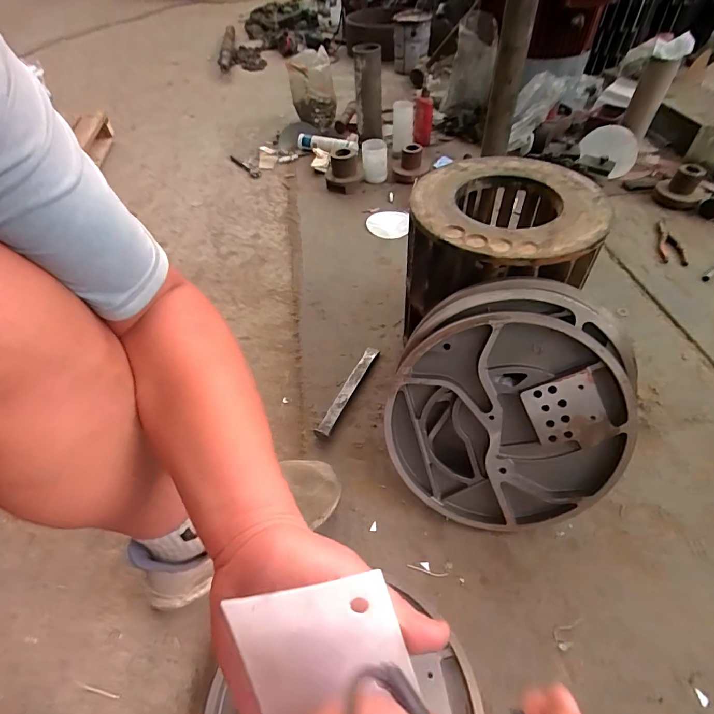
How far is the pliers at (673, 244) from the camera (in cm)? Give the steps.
Edges: (659, 221), (687, 266)
Actual span across the view ≈ 13.2 cm
Apparent span = √((687 − 659)² + (266 − 221)²) = 53 px
Focal length ≈ 410 px
Distance = focal length × actual span / apparent span = 410 × 13.2 / 53 = 102.1 cm
